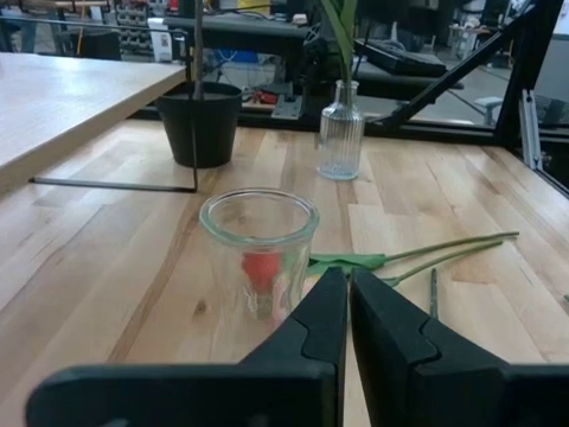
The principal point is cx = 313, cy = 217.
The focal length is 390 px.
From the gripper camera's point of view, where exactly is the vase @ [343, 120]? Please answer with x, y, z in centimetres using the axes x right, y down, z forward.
(3.7, -12.4, 49.2)
